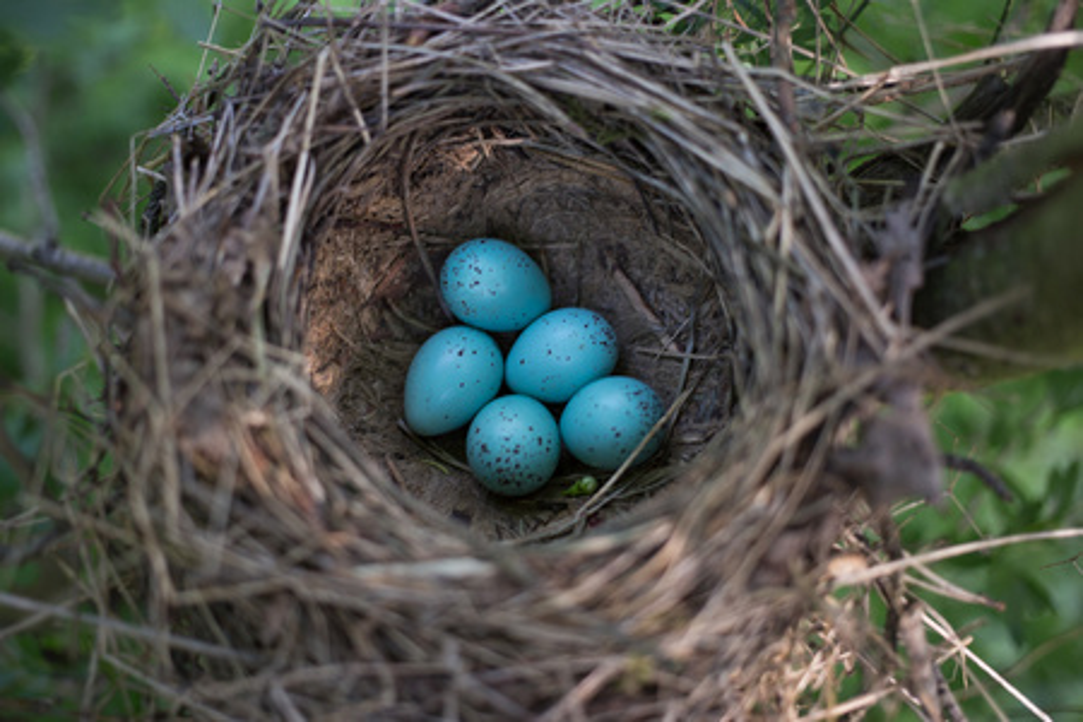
the blue egg near [494, 285]_width (centimeters): 2.0
the clutch of eggs grip opening (centimeters): 6.1
the clutch of eggs z distance from camera (centimeters): 29.7
